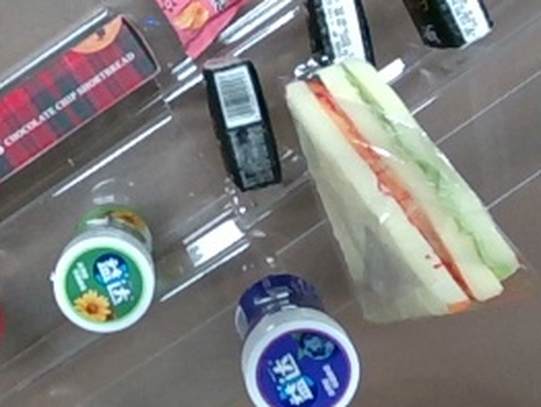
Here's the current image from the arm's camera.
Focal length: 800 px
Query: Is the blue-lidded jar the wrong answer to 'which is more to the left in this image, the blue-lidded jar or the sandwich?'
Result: no
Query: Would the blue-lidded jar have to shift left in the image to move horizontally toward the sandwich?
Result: no
